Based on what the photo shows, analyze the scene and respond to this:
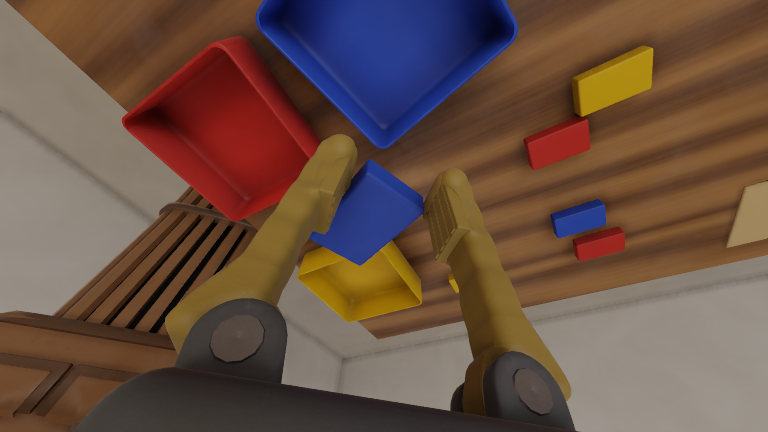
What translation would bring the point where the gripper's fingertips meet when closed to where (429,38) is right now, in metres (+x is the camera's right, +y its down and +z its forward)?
(0.035, -0.135, 0.101)

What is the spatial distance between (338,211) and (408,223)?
0.117 feet

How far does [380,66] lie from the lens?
0.251 m

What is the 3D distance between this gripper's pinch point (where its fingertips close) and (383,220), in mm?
21

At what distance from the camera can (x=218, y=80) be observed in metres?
0.266

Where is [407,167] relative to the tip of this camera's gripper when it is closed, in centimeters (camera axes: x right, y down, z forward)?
(2.3, -3.9, 18.5)

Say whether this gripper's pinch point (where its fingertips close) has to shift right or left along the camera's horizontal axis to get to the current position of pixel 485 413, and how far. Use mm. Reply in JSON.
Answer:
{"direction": "right", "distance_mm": 19}

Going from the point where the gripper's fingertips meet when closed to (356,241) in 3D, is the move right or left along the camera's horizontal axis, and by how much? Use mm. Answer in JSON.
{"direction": "left", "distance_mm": 19}

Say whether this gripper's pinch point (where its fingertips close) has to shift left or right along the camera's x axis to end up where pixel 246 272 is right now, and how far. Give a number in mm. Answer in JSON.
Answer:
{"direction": "left", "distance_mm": 37}

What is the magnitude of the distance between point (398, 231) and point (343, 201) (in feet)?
0.107

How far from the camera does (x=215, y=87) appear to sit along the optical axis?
0.270 meters

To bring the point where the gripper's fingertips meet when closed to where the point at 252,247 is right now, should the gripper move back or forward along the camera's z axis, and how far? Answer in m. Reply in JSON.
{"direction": "back", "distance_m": 0.063}

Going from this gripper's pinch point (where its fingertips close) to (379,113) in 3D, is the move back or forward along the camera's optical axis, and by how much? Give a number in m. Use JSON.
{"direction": "forward", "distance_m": 0.144}

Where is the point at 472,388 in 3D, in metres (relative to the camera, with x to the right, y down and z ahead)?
(0.022, 0.044, 0.070)

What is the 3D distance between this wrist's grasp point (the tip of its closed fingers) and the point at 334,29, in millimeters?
180

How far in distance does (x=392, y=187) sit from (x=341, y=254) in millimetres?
54

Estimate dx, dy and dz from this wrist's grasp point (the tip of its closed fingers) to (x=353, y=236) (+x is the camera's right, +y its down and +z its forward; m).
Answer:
(-0.020, 0.029, 0.012)

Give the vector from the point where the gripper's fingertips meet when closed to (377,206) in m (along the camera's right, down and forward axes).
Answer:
(-0.007, 0.013, -0.002)

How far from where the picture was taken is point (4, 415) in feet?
1.137

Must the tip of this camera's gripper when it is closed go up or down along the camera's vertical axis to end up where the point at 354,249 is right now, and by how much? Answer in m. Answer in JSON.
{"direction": "down", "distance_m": 0.037}
